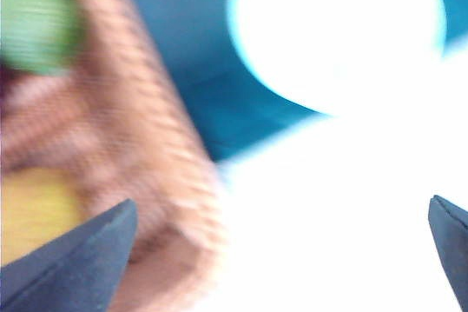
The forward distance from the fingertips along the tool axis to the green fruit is 11.8 cm.
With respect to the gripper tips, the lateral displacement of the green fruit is 13.6 cm left.
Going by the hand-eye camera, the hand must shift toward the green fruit up.
